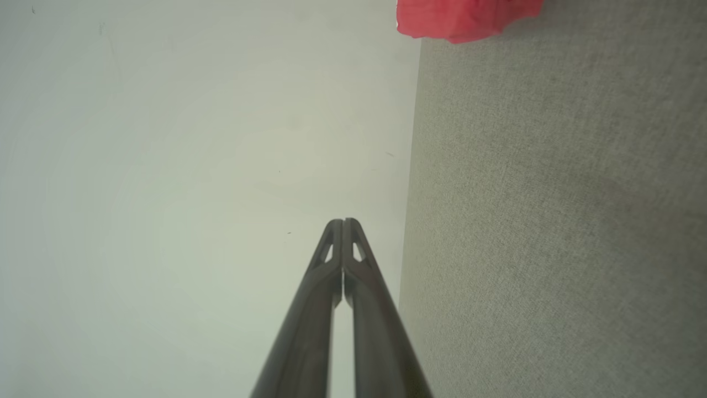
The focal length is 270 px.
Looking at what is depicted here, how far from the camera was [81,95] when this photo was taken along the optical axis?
36.2 cm

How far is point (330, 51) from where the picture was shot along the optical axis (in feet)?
1.29

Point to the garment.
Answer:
(464, 19)

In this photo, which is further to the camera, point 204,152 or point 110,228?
point 110,228

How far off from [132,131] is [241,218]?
0.17m

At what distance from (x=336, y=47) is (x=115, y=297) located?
0.56 meters

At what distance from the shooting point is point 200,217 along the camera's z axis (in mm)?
372

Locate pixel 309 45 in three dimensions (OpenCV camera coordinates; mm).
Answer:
(-64, -249, 383)

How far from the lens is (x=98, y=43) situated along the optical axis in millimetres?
342

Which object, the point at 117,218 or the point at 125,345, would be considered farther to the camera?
the point at 125,345

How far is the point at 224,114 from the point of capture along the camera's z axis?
0.35m

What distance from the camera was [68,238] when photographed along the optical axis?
443 mm

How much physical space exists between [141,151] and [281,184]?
0.610ft

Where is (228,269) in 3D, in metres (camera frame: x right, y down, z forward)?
(-0.201, 0.079, 0.429)

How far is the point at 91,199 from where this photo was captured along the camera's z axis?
1.350ft

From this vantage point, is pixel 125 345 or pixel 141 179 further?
pixel 125 345

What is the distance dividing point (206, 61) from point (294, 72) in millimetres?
114

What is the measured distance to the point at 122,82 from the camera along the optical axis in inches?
13.37
